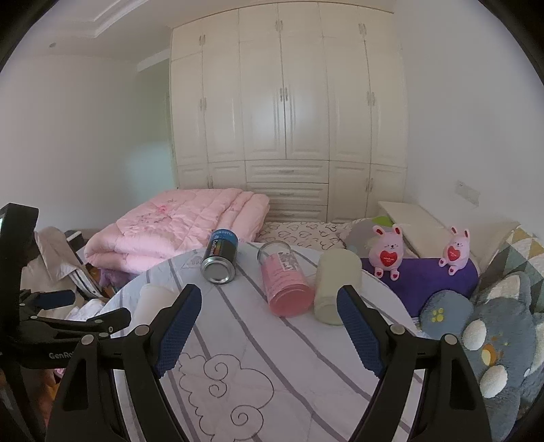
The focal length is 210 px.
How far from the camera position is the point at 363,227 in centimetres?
116.5

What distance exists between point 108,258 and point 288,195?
1578 millimetres

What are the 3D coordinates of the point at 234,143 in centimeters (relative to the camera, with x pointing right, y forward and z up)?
(-31.9, 184.3, 84.6)

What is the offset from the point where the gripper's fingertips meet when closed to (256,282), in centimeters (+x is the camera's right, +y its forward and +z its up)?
(-2.2, 24.4, -5.2)

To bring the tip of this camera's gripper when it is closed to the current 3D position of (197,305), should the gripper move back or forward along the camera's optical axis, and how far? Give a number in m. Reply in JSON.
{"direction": "back", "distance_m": 0.022}

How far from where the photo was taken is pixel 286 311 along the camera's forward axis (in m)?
0.291

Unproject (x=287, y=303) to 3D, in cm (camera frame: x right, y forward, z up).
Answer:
(2.8, 28.4, -9.9)

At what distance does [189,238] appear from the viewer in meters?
0.918

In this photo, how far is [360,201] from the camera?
1.835 metres

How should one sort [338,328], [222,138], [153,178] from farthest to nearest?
[153,178]
[222,138]
[338,328]

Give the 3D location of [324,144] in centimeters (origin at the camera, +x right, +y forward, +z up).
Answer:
(50.4, 169.5, 78.3)

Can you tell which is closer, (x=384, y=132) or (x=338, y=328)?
(x=338, y=328)

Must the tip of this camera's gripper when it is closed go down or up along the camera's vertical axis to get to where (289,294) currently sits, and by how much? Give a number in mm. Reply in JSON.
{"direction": "down", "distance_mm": 48}

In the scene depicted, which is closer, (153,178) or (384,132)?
(384,132)

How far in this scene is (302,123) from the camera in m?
1.653

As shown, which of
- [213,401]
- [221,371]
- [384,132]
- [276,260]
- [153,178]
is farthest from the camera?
[153,178]

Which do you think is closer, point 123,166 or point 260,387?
point 260,387

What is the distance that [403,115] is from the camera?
1.385 metres

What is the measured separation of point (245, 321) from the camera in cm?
29.1

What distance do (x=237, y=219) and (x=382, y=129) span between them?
4.912 ft

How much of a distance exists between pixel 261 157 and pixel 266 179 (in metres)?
0.211

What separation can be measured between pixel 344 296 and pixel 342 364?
0.573 feet

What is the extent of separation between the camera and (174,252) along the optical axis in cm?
83.8

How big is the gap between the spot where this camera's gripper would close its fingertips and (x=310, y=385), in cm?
16.0

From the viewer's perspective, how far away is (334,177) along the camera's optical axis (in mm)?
1803

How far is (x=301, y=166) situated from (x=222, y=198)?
0.844 m

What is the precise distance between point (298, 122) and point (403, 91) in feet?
3.531
